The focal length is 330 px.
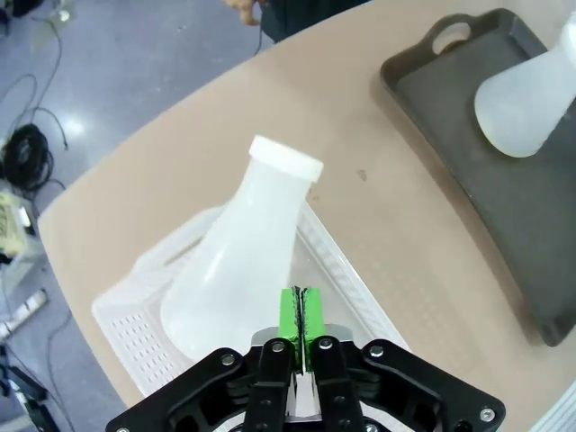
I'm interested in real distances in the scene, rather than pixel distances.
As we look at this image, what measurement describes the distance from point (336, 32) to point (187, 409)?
40.2 cm

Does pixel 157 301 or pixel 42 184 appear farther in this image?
pixel 42 184

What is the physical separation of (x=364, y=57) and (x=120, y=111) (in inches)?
50.11

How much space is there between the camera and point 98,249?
330 mm

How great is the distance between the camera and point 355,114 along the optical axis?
13.27 inches

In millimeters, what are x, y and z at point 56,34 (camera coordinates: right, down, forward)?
(-1391, -1118, 1377)

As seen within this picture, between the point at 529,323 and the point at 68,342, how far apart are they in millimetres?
1579

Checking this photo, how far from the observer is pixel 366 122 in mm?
336

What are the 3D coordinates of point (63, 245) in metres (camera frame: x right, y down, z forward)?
(-0.274, 0.031, 0.334)

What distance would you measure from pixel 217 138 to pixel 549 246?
1.358 ft

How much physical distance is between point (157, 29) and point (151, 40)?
6.8cm

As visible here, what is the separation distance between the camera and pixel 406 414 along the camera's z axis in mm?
86

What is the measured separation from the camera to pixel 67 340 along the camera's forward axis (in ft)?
3.782

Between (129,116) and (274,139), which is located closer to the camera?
(274,139)

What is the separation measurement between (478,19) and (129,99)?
1.370 m

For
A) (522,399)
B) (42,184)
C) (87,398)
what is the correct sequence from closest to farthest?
1. (522,399)
2. (87,398)
3. (42,184)

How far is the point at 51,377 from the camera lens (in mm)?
1134

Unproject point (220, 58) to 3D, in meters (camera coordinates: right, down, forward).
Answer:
(-0.284, -0.684, 1.253)

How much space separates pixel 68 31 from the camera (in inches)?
53.85

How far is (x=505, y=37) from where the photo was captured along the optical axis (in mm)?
344

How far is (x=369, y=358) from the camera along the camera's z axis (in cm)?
9.7

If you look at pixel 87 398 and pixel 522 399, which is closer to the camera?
pixel 522 399

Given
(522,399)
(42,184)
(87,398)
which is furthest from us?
(42,184)
